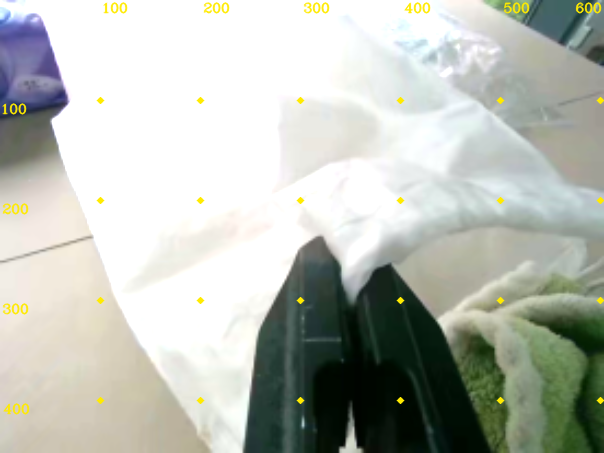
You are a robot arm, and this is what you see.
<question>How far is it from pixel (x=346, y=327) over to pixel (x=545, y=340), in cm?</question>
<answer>Approximately 5.9 centimetres</answer>
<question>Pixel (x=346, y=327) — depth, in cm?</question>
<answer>Approximately 6.4 centimetres</answer>
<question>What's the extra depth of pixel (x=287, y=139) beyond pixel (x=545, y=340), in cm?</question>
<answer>Approximately 4.1 centimetres</answer>
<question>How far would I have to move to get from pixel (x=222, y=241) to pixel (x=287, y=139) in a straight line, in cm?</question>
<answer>Approximately 4.3 centimetres</answer>
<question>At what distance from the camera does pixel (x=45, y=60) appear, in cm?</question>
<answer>Approximately 27.9 centimetres</answer>
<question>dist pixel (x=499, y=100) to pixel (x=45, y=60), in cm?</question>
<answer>Approximately 38.7 centimetres</answer>
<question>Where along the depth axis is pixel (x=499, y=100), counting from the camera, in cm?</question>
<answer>Approximately 34.6 centimetres</answer>
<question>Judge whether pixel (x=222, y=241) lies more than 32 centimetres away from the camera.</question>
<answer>No</answer>
